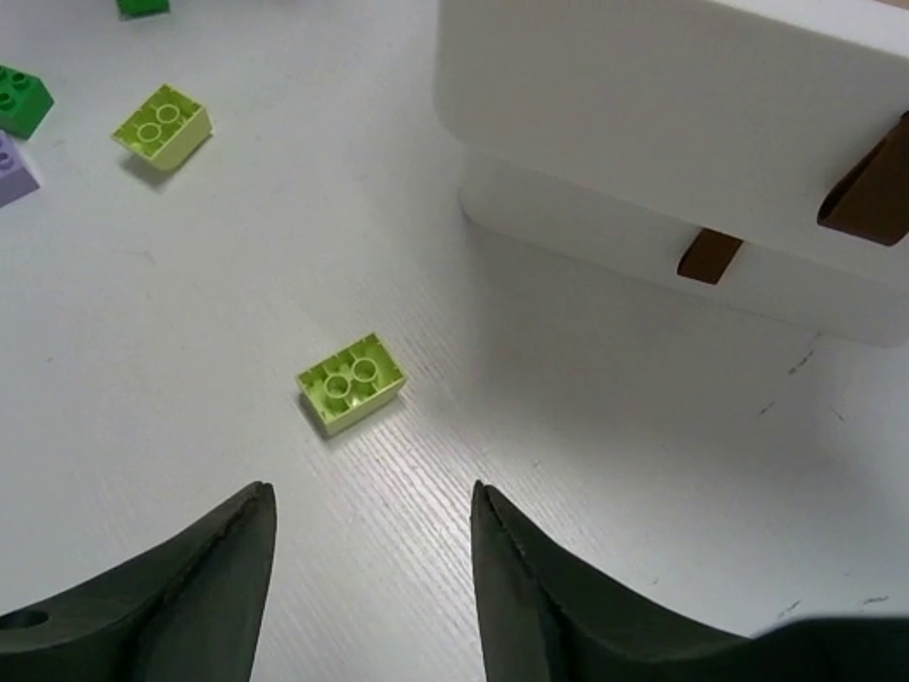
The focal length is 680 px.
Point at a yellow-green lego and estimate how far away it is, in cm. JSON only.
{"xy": [167, 128], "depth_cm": 39.3}
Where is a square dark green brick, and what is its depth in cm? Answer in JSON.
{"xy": [9, 99], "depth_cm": 39.3}
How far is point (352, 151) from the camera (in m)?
0.410
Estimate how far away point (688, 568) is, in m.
0.335
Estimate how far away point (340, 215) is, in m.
0.396
